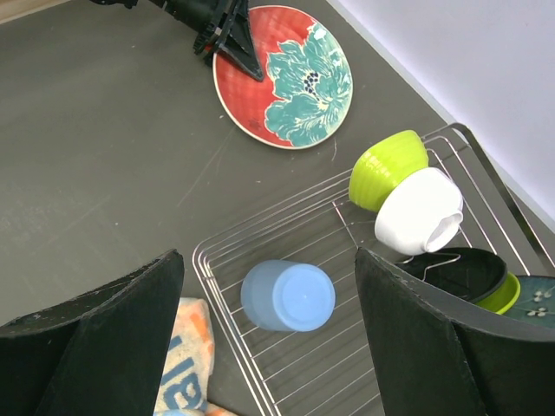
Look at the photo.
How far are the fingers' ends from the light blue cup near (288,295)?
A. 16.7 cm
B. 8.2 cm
A
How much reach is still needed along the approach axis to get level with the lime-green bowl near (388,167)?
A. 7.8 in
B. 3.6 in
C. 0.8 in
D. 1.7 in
A
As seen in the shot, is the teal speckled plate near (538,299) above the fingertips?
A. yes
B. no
B
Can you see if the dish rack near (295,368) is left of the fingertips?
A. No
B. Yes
A
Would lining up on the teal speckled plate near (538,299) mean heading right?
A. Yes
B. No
A
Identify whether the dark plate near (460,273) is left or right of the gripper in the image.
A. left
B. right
B
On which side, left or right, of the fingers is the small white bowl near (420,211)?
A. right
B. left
A
